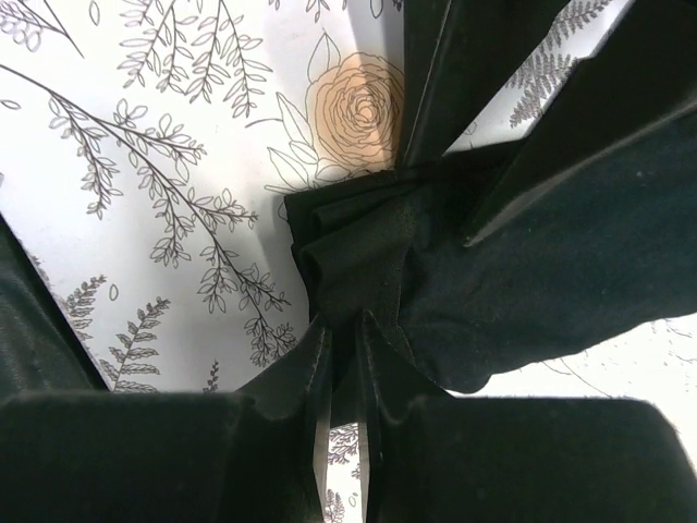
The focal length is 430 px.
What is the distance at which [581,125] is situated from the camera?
93 millimetres

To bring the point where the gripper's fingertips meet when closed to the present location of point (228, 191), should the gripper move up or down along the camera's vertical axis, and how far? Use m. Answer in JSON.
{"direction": "up", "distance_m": 0.043}

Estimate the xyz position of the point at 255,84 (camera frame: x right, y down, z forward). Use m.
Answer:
(-0.029, -0.057, 0.134)

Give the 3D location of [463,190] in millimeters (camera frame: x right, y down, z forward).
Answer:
(40, -27, 151)

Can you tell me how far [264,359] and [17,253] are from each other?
3.23 inches

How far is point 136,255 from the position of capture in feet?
0.44

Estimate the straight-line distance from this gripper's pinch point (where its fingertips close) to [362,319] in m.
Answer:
0.02

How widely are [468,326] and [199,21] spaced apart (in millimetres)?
135

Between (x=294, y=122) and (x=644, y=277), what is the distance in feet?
0.54

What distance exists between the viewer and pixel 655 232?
0.600 ft

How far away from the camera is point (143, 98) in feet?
0.41

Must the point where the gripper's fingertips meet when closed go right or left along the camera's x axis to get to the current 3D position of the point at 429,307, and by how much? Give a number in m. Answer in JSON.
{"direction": "right", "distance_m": 0.030}

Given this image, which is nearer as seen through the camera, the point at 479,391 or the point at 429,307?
the point at 429,307

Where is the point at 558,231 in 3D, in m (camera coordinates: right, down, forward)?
(0.082, -0.014, 0.166)

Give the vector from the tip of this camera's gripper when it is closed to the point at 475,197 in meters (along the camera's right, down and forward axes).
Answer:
(0.046, -0.044, 0.003)

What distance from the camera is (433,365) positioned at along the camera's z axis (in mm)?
153

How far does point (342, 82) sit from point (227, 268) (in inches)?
2.88

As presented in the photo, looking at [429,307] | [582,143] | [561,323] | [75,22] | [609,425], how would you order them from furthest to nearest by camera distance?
[561,323] → [429,307] → [75,22] → [582,143] → [609,425]

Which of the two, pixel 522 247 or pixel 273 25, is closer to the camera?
pixel 273 25

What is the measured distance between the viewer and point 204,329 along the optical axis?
14.6 centimetres

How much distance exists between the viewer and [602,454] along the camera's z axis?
3.1cm

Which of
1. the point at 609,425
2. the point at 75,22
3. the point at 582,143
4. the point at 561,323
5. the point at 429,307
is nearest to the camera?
the point at 609,425

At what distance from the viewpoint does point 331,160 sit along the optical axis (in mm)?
147

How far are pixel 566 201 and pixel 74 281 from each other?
173 millimetres

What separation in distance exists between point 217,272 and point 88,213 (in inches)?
1.64

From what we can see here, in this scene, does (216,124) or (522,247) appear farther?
(522,247)

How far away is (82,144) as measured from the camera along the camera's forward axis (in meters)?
0.12
